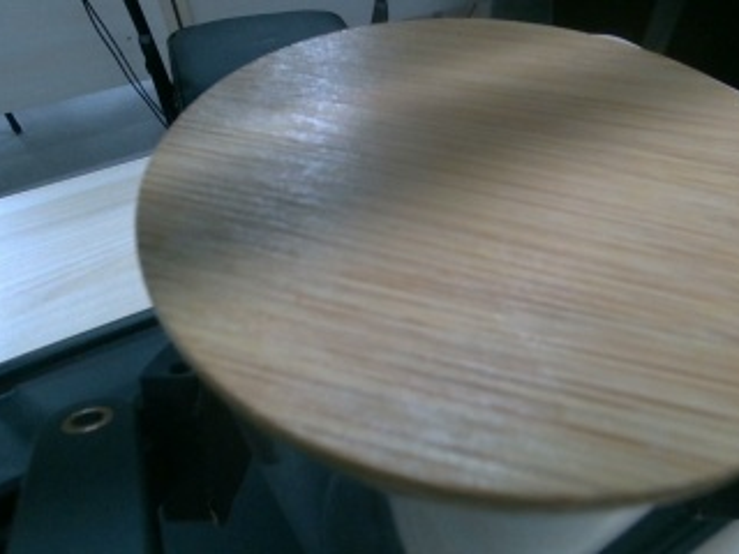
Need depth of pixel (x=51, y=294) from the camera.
Around 11.3 inches.
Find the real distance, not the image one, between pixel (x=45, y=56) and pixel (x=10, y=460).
I'd say 53.6 inches.
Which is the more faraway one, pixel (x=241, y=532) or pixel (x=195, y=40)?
I think pixel (x=195, y=40).
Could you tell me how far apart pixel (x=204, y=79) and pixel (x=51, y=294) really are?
They're about 30.9 inches apart.
